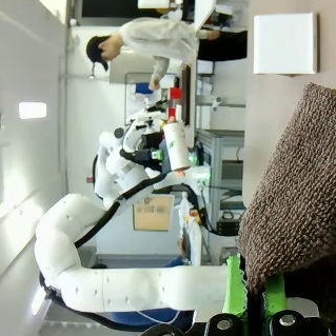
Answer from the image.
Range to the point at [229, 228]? about 2.372 m
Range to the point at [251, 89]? about 1.014 m
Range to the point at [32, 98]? about 4.403 m
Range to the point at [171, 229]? about 3.423 m
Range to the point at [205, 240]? about 2.468 m
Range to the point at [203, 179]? about 2.324 m
